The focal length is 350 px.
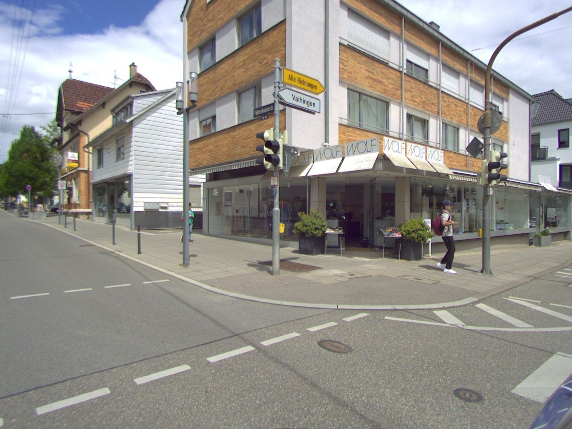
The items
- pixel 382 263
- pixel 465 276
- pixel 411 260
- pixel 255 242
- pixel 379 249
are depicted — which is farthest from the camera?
pixel 255 242

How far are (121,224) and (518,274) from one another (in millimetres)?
20552

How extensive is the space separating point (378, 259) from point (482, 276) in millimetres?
2801

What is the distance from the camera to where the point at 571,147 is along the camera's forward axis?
30.0m

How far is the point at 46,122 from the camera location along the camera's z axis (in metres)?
42.1

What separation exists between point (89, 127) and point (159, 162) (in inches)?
615

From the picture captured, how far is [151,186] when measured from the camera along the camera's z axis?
20.5 meters

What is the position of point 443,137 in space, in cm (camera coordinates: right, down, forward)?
(785, -371, 1760)

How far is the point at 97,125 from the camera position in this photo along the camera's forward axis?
105ft

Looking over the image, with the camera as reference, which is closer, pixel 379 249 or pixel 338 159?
pixel 338 159

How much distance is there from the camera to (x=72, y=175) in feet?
111

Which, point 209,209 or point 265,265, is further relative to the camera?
point 209,209

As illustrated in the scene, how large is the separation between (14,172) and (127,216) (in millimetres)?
21011

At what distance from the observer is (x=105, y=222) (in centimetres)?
2437

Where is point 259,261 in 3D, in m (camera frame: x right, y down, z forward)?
(-0.72, 1.22, 9.61)

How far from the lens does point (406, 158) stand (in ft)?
32.9

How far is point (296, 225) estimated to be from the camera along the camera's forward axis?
11.1 meters

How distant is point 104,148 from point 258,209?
1241 cm

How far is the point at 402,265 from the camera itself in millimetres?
9462

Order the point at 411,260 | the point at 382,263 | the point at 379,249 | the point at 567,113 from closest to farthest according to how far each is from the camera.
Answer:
the point at 382,263
the point at 411,260
the point at 379,249
the point at 567,113

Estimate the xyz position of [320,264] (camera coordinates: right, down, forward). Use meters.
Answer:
(0.91, 1.26, 9.32)

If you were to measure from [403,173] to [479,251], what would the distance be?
193 inches

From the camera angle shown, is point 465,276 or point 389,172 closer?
point 465,276
